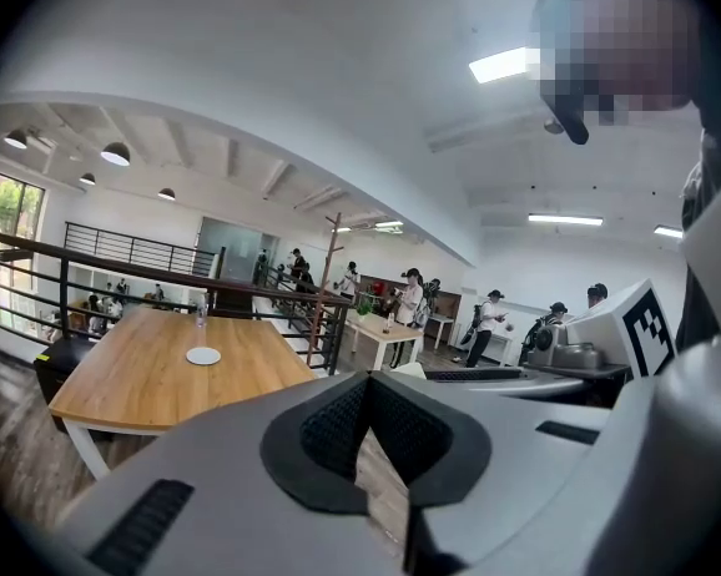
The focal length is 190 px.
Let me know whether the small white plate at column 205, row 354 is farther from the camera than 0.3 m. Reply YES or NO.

YES

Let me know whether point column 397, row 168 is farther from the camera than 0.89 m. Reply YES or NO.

YES

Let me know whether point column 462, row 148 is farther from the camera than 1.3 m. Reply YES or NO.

YES

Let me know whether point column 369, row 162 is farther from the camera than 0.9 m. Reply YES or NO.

YES

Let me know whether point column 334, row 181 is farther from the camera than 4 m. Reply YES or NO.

NO

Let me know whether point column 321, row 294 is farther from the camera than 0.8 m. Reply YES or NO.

YES

